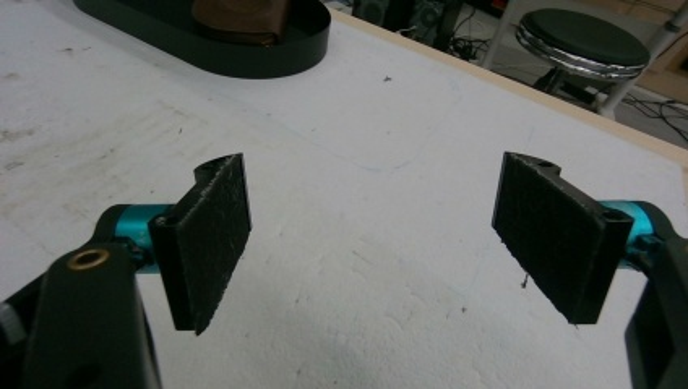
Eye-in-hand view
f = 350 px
Please tell me the depth of the spot at pixel 343,336 as seen from the camera. Answer in cm.
Answer:
16.7 cm
What's the 3D distance the spot at pixel 385,104 to the spot at pixel 460,196, in cm?
Answer:
11.4 cm
The spot at pixel 419,62: more than 23 cm from the lens or not? (Y/N)
Answer:
Y
Q: distance between the spot at pixel 132,70 and the spot at pixel 419,62, in cm?
Answer:
27.5 cm
